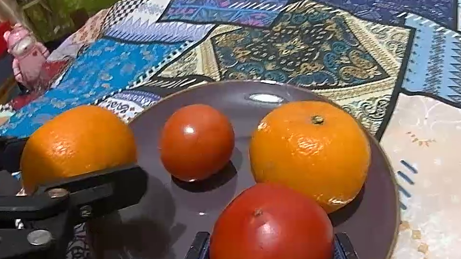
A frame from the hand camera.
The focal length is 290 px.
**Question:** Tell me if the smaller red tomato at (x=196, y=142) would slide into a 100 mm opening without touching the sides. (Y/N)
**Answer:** Y.

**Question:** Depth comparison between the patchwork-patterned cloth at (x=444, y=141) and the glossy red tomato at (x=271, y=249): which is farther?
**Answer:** Of the patchwork-patterned cloth at (x=444, y=141) and the glossy red tomato at (x=271, y=249), the more distant from the viewpoint is the patchwork-patterned cloth.

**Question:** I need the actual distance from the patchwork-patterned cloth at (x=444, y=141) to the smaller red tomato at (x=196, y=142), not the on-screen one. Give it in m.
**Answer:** The patchwork-patterned cloth at (x=444, y=141) and the smaller red tomato at (x=196, y=142) sit about 0.175 m from each other.

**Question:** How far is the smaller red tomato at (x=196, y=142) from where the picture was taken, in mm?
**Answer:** The camera is separated from the smaller red tomato at (x=196, y=142) by 161 mm.

